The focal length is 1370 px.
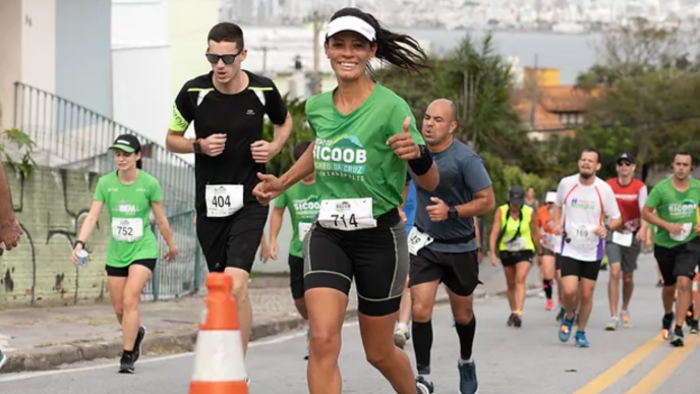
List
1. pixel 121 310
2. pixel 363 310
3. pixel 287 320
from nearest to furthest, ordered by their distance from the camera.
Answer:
pixel 363 310
pixel 121 310
pixel 287 320

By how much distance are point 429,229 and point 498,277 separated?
20.5 m

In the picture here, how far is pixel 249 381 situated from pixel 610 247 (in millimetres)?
7977

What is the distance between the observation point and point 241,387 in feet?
17.1

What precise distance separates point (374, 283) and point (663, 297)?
9330 mm

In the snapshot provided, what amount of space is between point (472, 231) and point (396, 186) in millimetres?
3132

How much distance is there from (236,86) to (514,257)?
390 inches

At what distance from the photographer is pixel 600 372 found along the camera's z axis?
11.8 m

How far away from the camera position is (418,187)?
981cm

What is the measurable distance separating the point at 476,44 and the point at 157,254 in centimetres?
3106

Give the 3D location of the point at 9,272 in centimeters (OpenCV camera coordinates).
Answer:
(-404, 89, 1625)

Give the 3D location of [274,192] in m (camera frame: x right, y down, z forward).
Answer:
(-0.39, -0.02, 7.04)

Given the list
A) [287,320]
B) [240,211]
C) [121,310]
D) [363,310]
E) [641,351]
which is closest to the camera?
[363,310]

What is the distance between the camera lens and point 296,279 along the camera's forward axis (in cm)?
1241

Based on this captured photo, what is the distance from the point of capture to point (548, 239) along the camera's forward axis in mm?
21676

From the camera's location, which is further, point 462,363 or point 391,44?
point 462,363

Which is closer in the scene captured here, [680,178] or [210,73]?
[210,73]

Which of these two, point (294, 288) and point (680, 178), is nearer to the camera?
point (294, 288)

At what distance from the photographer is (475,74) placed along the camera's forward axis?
41.3 metres

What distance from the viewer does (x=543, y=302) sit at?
23.0 m

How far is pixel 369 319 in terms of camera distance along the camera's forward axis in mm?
6702

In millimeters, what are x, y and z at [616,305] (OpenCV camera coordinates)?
(3371, 1379, 17262)

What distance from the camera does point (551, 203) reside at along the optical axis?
20.8 metres
